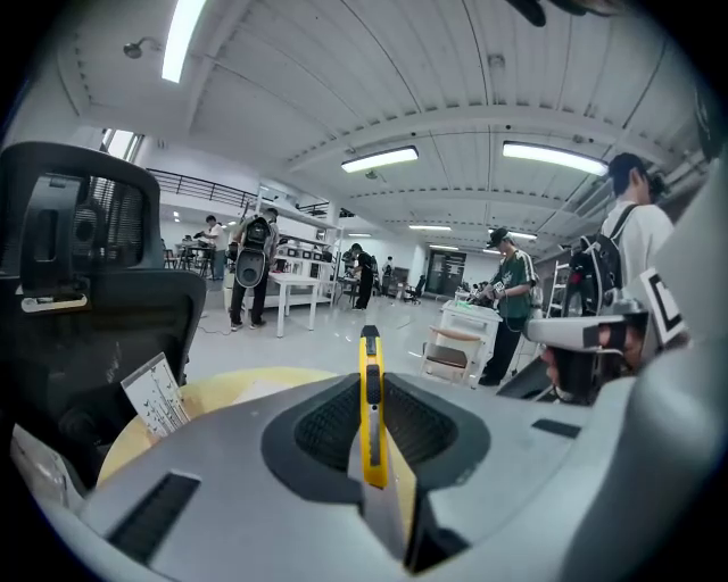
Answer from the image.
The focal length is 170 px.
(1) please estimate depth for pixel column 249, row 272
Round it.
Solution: 1.8 metres
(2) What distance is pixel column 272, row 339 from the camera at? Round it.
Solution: 1.9 metres
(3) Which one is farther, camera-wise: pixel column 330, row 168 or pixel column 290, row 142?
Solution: pixel column 330, row 168
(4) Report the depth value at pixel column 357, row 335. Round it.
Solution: 2.5 metres
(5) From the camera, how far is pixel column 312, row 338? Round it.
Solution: 2.2 metres
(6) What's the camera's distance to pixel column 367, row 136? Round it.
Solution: 1.8 metres
